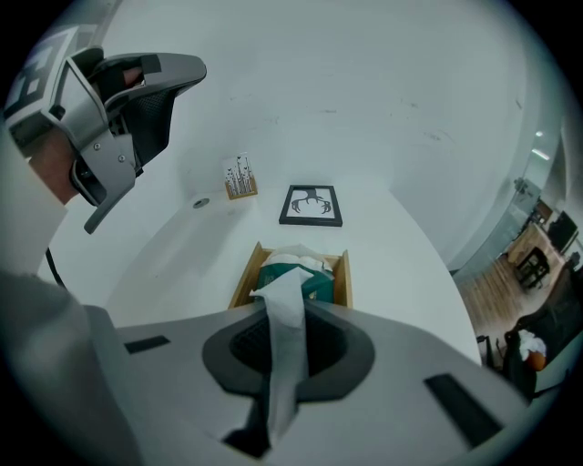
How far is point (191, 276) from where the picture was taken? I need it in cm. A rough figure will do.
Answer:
24
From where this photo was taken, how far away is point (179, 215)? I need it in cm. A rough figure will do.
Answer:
41
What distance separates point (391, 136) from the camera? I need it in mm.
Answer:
316
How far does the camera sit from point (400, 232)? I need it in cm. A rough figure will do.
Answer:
29
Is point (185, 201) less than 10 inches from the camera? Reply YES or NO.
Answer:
NO
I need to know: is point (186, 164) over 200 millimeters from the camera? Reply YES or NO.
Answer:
YES
